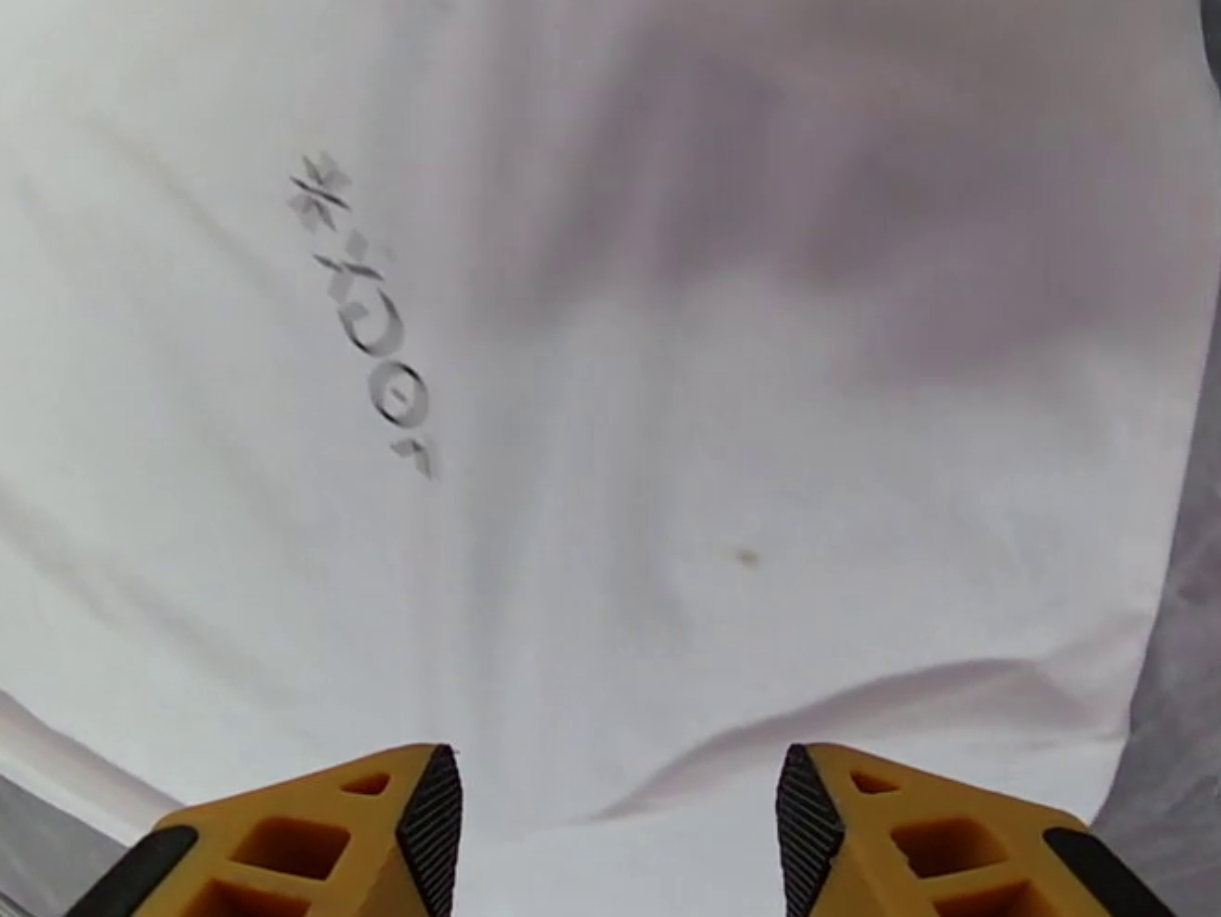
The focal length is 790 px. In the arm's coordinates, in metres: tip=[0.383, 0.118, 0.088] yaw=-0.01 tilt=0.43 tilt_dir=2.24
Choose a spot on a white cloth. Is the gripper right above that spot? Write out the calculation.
White cloth: at (581, 301)
Spot straight below the gripper: (725, 575)
Gap right in the picture ≈ -0.030 m
Gap up in the picture ≈ 0.057 m
Picture right, in the arm's axes = (cos(yaw), sin(yaw)) = (cos(-0.01), sin(-0.01)) = (1.000, -0.010)
Picture up, in the arm's axes = (-sin(yaw), cos(yaw)) = (0.010, 1.000)
Move = gap right · picture right + gap up · picture up = -0.030 · (1.000, -0.010) + 0.057 · (0.010, 1.000) = (-0.029, 0.057) m
New position = tip + move = (0.383, 0.118) + (-0.029, 0.057) = (0.354, 0.175) m
Length of the move = √((-0.029)² + 0.057²) = 0.064 m
Lined up (within 0.02 m)? 0.064 ≥ 0.02, so no
